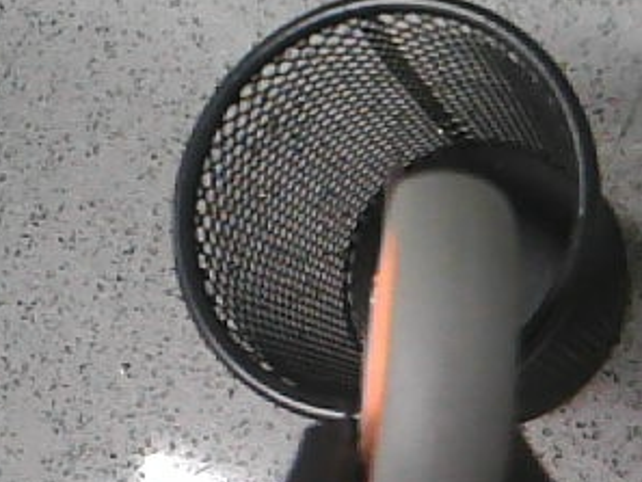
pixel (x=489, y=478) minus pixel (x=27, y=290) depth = -0.268 meters
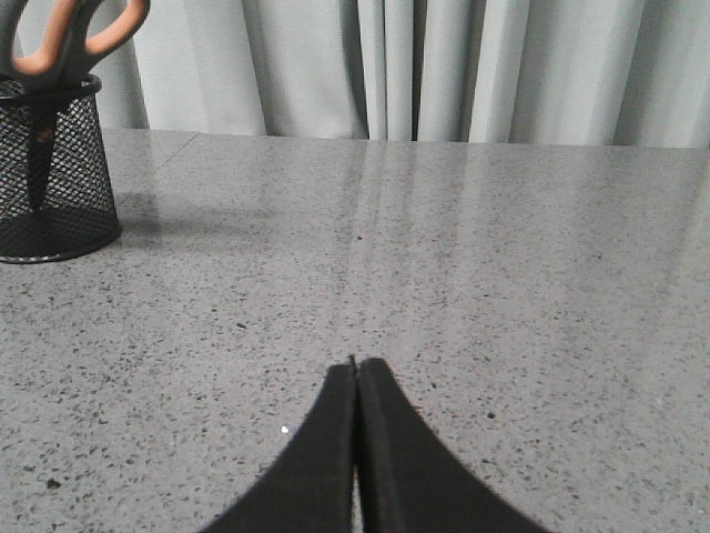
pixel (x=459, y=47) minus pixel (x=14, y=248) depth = 0.250 meters
